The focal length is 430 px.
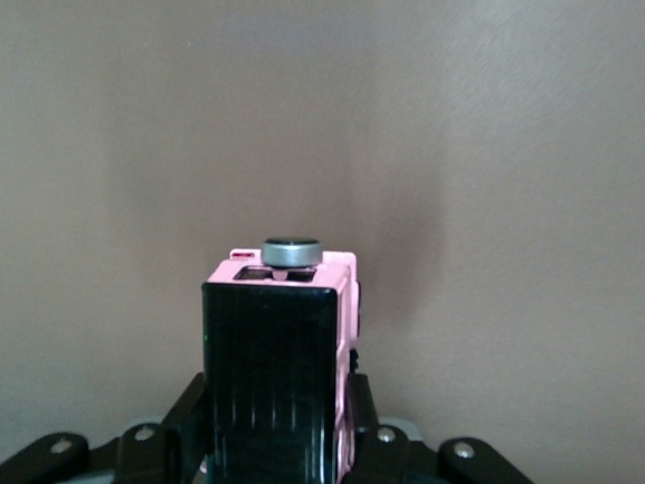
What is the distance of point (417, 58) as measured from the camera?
0.18 meters

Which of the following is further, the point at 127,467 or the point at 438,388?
the point at 438,388

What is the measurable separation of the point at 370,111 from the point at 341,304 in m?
0.09

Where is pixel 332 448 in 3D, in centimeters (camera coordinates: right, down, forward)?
(0.3, 5.9, 12.4)

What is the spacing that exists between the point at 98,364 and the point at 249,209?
10.9cm

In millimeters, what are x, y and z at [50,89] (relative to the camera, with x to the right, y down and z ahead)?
(-128, -72, 199)

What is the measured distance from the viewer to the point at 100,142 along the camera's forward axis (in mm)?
198

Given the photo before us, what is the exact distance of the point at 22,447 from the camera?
219 millimetres

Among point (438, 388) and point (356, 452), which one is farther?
point (438, 388)

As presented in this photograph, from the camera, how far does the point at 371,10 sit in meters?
0.18

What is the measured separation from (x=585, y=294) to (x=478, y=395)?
6.0cm

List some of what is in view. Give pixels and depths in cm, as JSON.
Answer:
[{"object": "pink jeep toy", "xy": [276, 383], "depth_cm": 12.5}]

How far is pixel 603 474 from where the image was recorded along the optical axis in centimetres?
18.3

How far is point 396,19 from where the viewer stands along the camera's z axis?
177 millimetres

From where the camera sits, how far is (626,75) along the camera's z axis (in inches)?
6.64

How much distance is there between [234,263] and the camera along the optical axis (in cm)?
14.3

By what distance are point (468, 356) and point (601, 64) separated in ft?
0.42

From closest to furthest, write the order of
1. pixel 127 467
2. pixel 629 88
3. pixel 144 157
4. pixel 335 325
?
pixel 127 467, pixel 335 325, pixel 629 88, pixel 144 157
